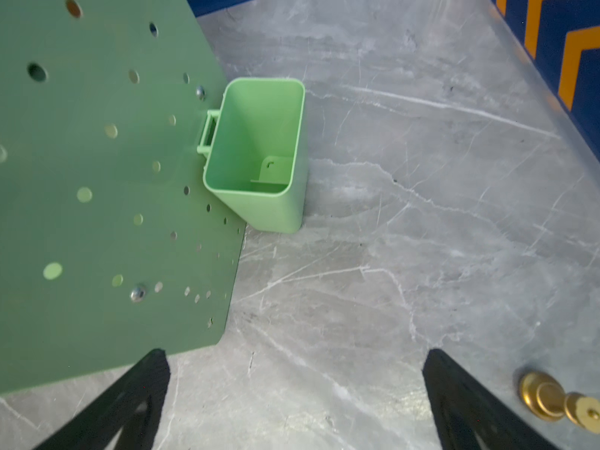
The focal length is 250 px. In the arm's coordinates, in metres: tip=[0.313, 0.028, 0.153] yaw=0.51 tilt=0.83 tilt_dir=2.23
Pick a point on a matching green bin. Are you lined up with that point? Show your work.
Matching green bin: pixel (275, 212)
Going straight down, the gripper lands at: (322, 334)
Gap right in the image ≈ -0.028 m
Gap up in the image ≈ 0.085 m
Image right, in the arm's axes = (cos(yaw), sin(yaw)) = (cos(0.51), sin(0.51)) = (0.873, 0.488)
Image up, in the arm's axes = (-sin(yaw), cos(yaw)) = (-0.488, 0.873)
Move = gap right · image right + gap up · image up = -0.028 · (0.873, 0.488) + 0.085 · (-0.488, 0.873) = (-0.066, 0.061) m
New position = tip + move = (0.313, 0.028) + (-0.066, 0.061) = (0.247, 0.089) m
Distance to move = √((-0.066)² + 0.061²) = 0.090 m
Lined up (within 0.02 m)? 0.090 ≥ 0.02, so no
